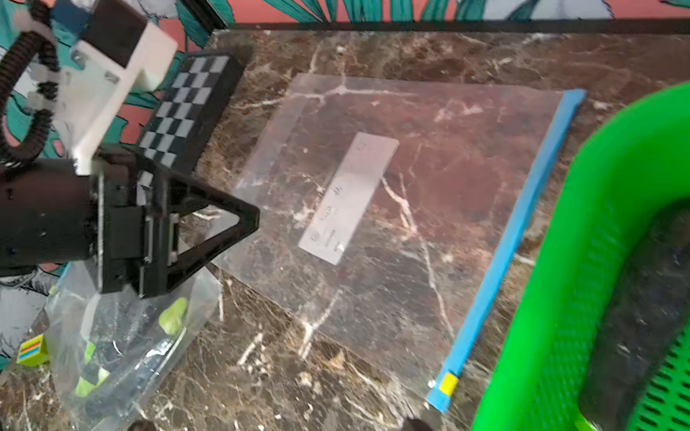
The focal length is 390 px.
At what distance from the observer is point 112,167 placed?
18.0cm

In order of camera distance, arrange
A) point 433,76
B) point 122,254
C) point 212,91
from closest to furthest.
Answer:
1. point 122,254
2. point 433,76
3. point 212,91

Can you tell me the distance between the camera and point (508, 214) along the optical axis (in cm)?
35.0

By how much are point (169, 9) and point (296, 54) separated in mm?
302

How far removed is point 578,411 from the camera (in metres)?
0.259

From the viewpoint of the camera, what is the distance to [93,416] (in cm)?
43.1

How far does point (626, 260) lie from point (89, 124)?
0.326 metres

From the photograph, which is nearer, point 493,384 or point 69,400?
point 493,384

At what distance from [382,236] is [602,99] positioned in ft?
0.666

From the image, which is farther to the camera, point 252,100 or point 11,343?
point 11,343

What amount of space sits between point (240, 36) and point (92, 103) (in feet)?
1.697

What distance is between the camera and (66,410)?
18.08 inches

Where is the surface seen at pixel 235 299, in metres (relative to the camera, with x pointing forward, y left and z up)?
(0.426, 0.125, -0.089)

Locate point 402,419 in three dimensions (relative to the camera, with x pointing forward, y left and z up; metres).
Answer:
(0.315, -0.041, -0.146)

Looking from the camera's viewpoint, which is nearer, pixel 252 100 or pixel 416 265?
pixel 416 265

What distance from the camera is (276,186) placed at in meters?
0.469

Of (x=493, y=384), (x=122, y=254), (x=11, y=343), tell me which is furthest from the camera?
(x=11, y=343)

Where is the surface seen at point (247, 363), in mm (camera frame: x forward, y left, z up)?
(385, 101, -140)

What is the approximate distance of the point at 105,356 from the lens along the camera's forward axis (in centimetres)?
43.7

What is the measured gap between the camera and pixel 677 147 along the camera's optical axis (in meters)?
0.251

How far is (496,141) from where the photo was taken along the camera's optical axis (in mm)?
381

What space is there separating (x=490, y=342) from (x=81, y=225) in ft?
0.945

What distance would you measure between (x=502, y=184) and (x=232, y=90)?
408mm
